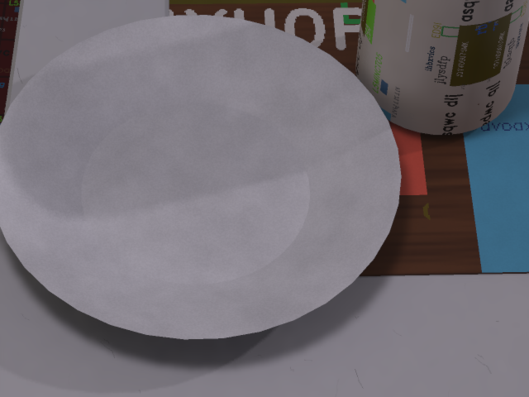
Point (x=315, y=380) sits 31.5 in from the camera.
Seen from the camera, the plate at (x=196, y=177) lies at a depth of 33.6 in.
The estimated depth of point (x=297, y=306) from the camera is 31.3 in.
